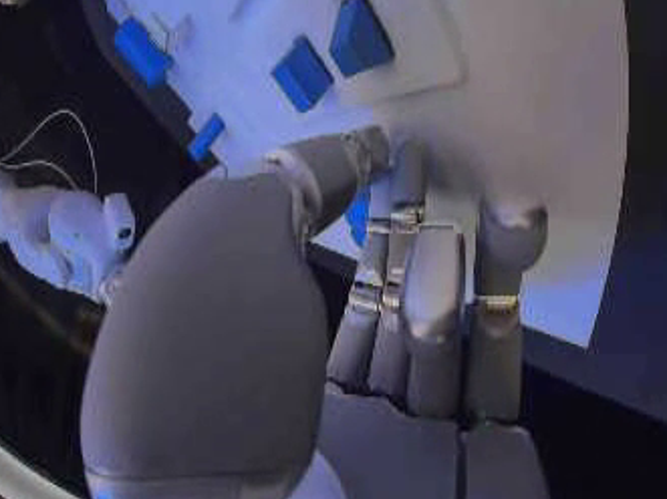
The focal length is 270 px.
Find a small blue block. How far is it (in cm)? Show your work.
Location: (359, 43)
Opposite edges: (340, 8), (370, 67)
Size in the image = sqrt((370 - 340)^2 + (67 - 8)^2) = 66 px
Physical size: about 2.0 cm
Distance = focal length * physical size / size in the image = 270 * 2.0 / 66 = 8.2 cm
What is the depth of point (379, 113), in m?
0.12
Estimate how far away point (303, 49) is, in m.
0.11
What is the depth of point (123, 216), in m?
0.30
